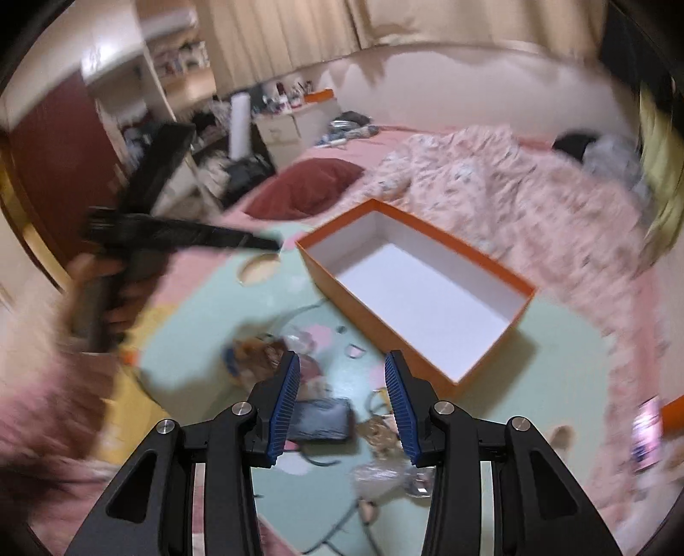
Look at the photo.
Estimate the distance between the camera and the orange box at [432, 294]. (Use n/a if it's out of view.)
About 11.7 inches from the camera.
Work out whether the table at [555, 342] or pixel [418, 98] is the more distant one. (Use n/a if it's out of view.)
Pixel [418, 98], it's more distant.
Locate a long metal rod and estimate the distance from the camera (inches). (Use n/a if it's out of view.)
n/a
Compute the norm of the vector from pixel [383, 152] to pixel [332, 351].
About 48.5 inches.
